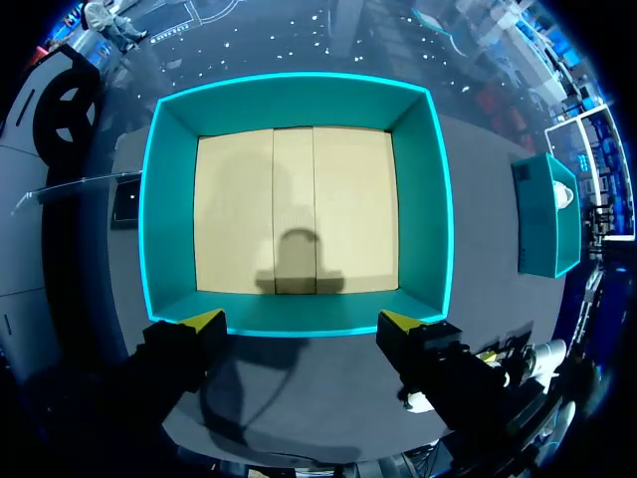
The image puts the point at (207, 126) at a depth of 28.6 cm.
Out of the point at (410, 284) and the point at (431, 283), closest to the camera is the point at (431, 283).
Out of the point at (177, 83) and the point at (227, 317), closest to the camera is the point at (227, 317).
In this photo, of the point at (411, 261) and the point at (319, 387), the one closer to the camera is the point at (411, 261).
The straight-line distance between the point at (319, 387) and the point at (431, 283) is 29.6 cm.
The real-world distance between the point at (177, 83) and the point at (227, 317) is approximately 50.6 cm.
